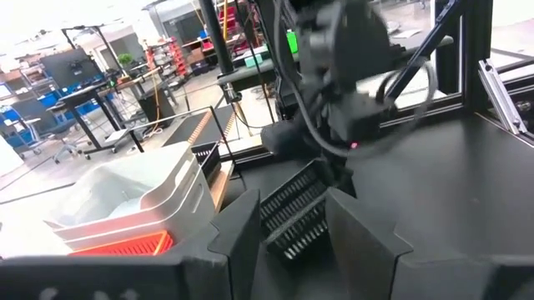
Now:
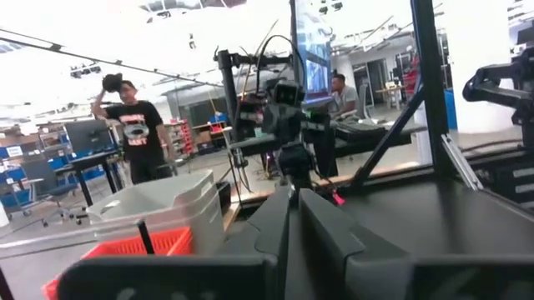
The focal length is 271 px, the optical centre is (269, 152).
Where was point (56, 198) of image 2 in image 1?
[58, 136]
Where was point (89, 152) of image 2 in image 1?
[78, 85]
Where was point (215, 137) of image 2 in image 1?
[208, 55]
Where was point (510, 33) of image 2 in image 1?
out of view
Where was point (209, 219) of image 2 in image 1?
[190, 210]
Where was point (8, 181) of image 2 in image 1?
[6, 122]
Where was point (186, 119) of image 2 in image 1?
[174, 36]
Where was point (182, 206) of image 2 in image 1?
[153, 207]
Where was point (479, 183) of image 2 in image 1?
[521, 124]
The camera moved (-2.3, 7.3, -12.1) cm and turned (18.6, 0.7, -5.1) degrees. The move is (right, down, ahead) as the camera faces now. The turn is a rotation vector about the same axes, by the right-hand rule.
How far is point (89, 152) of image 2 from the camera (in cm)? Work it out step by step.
Same point in image 1: (78, 85)
Lens distortion: small
Without the rotation = (78, 85) rotated by (-18.6, -0.7, 5.1) degrees = (83, 158)
Shift in x = 83 - 89 = -6 px, too small to triangulate
Depth by eye ~ 376.3 cm
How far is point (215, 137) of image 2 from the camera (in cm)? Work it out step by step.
Same point in image 1: (208, 55)
Lens distortion: small
Without the rotation = (208, 55) rotated by (-18.6, -0.7, 5.1) degrees = (213, 142)
Shift in y = 142 - 137 = 5 px, too small to triangulate
Depth by eye ~ 471.2 cm
